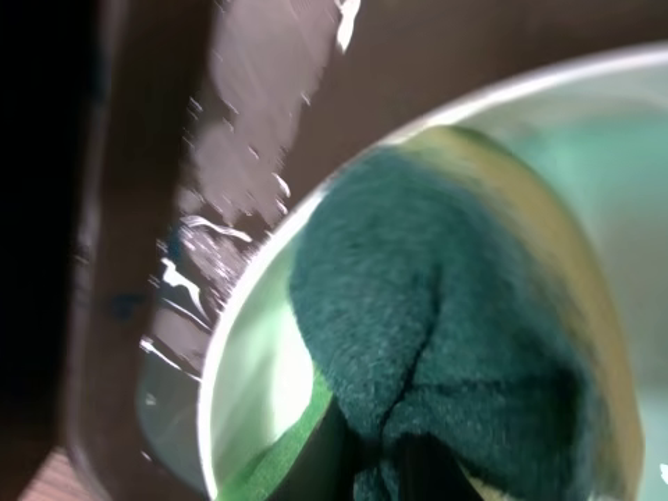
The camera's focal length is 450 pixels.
Which lies at the greater depth: the spot at (446, 441) or the spot at (267, 96)? Answer in a sentence. -> The spot at (267, 96), it's more distant.
So which is further, the spot at (479, 191) or the spot at (326, 149)? Answer in a sentence. -> That's the spot at (326, 149).
Distance, the spot at (617, 199) to the spot at (326, 149)? A rough figure will do. Answer in a sentence. -> That's roughly 0.06 m.
Give the depth of the spot at (425, 39) relative to the camera. A rough figure will do. Tell me briefly. -> 0.08 m or so.
What's the depth of the spot at (166, 57) in this frame? A rough figure will do. Tell me briefly. -> Maybe 0.10 m.
Is the spot at (617, 199) out past 0.11 m from the camera? -> no
